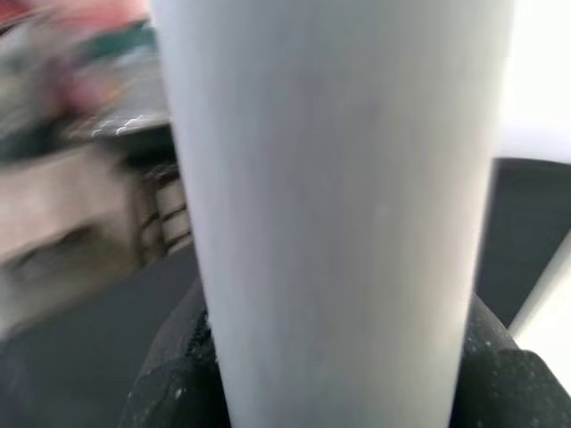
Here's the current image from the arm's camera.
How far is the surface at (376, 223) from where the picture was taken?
approx. 5.2cm
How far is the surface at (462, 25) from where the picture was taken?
approx. 4.6cm
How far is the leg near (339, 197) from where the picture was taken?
approx. 5.1cm
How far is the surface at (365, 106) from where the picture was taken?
approx. 4.7cm
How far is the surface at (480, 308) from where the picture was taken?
approx. 6.8cm
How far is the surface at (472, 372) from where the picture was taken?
approx. 6.3cm
